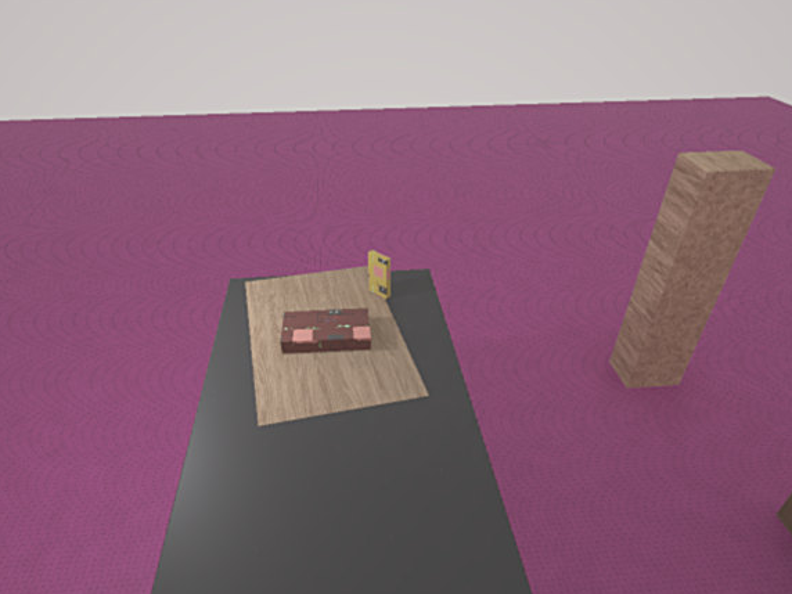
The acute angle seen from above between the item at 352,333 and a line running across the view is 6°.
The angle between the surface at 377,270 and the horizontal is 90°.
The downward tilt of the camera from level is 34°.
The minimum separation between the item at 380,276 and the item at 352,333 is 3.8 in.
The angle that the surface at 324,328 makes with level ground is 0°.
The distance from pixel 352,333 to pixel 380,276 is 8.0 in.
